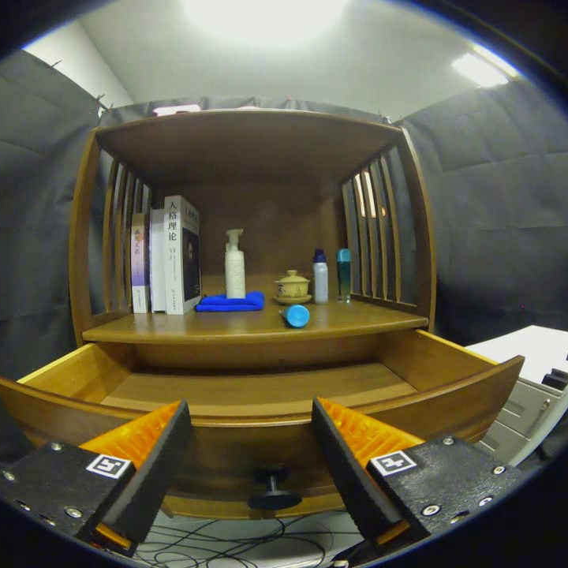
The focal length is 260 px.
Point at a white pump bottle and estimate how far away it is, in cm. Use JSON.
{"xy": [235, 255], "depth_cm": 54.8}
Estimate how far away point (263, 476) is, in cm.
14.1
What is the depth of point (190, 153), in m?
0.426
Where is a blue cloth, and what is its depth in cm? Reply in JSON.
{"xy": [214, 302], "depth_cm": 50.8}
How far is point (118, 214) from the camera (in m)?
0.430
